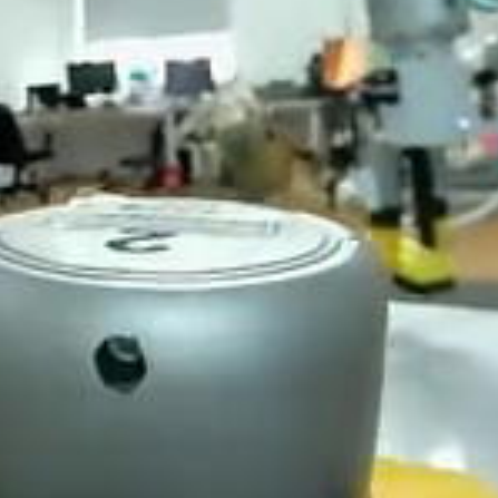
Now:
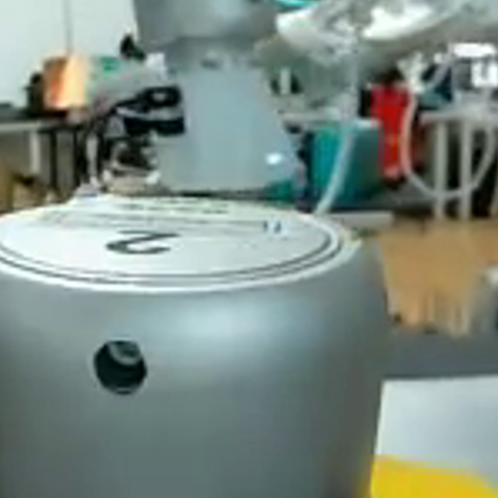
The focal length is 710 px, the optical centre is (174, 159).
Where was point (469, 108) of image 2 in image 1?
out of view
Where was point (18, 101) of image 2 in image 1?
[299, 80]
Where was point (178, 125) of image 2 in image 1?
[396, 98]
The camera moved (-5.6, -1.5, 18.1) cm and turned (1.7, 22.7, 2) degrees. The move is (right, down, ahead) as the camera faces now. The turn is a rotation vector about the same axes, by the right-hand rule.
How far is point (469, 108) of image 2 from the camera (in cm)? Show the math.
Match in image 1: out of view, so can't triangulate
Depth ≈ 436.6 cm
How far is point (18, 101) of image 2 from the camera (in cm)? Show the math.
Match in image 1: (299, 80)
Lens distortion: small
With the camera's turn undone = (299, 80) rotated by (-1.7, -22.7, -2) degrees = (11, 101)
Disparity in x = 11 − 18 = -7 px, too small to triangulate
Depth ≈ 510.2 cm
